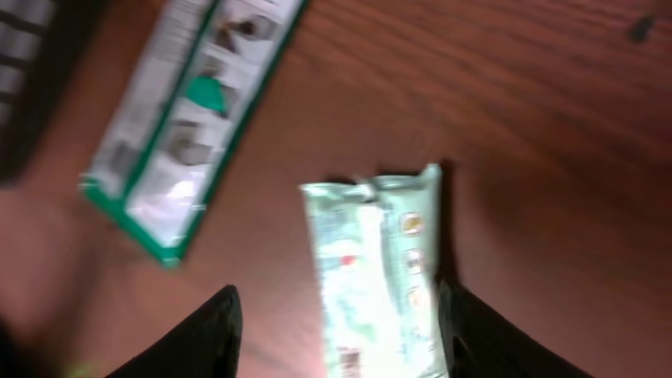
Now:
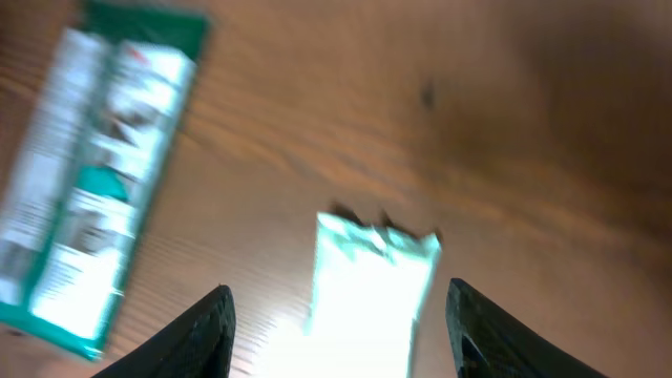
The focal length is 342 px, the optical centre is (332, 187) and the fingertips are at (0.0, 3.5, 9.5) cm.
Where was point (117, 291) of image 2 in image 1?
[199, 207]
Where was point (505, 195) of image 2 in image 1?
out of view
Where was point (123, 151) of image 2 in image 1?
[230, 64]
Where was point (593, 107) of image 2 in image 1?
out of view
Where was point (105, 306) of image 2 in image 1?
[185, 219]
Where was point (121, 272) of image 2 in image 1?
[206, 188]
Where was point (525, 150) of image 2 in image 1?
out of view
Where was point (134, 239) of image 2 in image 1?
[224, 155]
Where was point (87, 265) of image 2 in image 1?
[178, 174]
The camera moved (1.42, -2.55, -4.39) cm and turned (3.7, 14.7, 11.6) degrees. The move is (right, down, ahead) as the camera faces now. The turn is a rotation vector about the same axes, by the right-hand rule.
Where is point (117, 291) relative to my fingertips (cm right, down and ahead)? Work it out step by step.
Match in image 1: (199, 207)
Lens distortion: small, but there's too little parallax to triangulate reliably
Estimated depth ≈ 27.2 cm
Right of the camera ≈ -17.4 cm
Down from the camera ≈ 8.4 cm
From the fingertips = (right, down, depth) - fingertips = (-17.4, 8.4, 27.2) - (0.0, 3.5, 9.5) = (-17.4, 4.9, 17.7) cm
If I closed now, would that point be between the fingertips? no
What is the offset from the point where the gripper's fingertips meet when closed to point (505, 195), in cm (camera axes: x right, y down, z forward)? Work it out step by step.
Match in image 1: out of view, so can't triangulate
Estimated depth ≈ 23.6 cm
Right of the camera = (x - centre x) * depth / focal length = (505 - 332) * 23.6 / 342 = 11.9 cm
Down from the camera = (y - centre y) * depth / focal length = (195 - 187) * 23.6 / 342 = 0.6 cm
From the fingertips = (right, down, depth) - fingertips = (11.9, 0.6, 23.6) - (0.0, 3.5, 9.5) = (11.9, -2.9, 14.1) cm
If I closed now, would that point be between the fingertips? no
